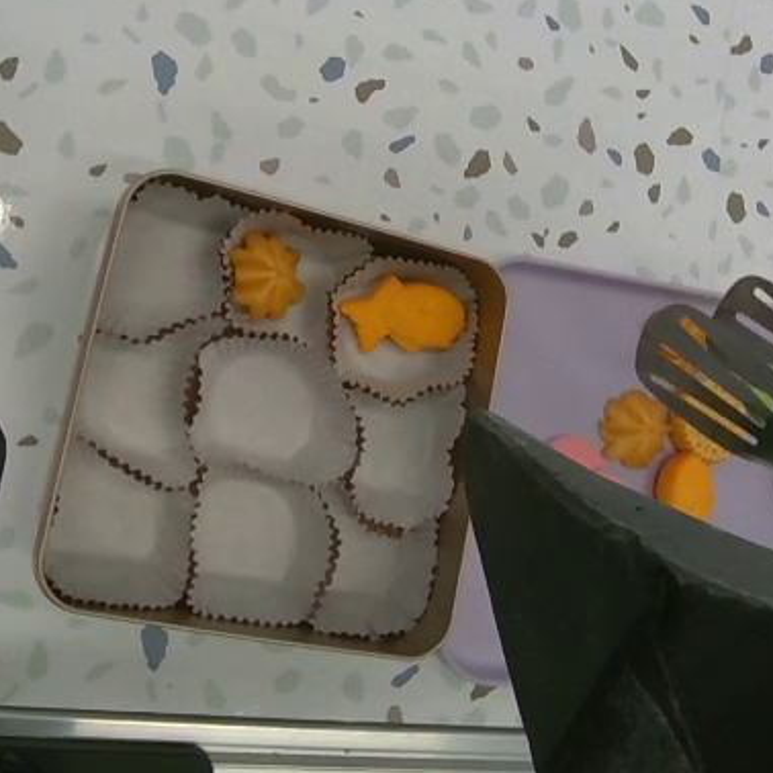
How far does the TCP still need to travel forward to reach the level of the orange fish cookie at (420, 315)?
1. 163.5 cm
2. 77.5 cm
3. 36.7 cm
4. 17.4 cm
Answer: 4
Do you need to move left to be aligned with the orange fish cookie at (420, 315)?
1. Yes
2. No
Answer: 2
